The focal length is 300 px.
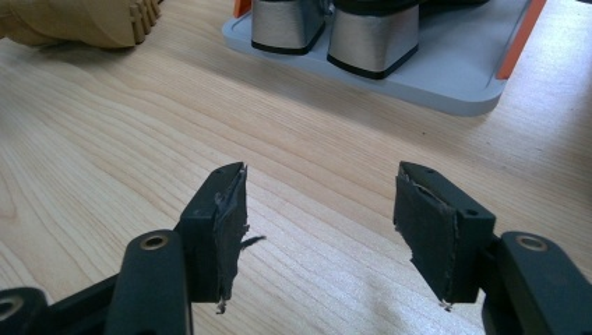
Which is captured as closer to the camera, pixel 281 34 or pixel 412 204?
pixel 412 204

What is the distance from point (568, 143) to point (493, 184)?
0.056 meters

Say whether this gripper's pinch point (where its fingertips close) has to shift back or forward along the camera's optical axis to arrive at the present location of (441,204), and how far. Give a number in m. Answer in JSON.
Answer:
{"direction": "back", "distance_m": 0.038}

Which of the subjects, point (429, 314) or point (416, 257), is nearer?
point (416, 257)

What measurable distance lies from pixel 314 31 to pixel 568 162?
0.621ft

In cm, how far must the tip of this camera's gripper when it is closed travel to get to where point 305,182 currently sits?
6.8

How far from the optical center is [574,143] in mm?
172

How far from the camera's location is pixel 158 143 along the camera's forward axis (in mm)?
218

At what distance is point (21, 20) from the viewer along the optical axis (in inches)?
11.25

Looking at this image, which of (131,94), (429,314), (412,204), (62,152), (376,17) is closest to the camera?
(412,204)

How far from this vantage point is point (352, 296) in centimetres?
13.8

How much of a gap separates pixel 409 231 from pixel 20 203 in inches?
9.52

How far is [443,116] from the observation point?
0.648 ft

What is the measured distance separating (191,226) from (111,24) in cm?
29.8

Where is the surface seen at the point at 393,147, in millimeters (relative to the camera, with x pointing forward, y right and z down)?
(188, 60, -12)

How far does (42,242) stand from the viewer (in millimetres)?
178

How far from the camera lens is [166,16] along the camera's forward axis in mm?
347

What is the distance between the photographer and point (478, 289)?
0.238ft

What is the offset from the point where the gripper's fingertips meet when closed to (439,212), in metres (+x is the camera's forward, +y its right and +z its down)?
(-0.038, 0.027, 0.005)

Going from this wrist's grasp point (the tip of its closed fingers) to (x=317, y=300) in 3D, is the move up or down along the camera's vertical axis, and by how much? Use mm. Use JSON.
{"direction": "down", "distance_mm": 55}

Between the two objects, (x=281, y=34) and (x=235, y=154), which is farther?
(x=281, y=34)

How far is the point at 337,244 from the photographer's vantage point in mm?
154

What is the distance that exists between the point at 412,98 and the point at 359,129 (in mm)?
44

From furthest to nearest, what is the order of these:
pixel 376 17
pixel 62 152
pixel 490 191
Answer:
1. pixel 62 152
2. pixel 376 17
3. pixel 490 191

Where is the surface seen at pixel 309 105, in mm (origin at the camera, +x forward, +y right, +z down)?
(220, 10, -45)

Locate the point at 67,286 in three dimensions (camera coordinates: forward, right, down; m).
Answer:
(0.159, -0.120, 0.063)

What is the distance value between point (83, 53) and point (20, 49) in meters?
0.094
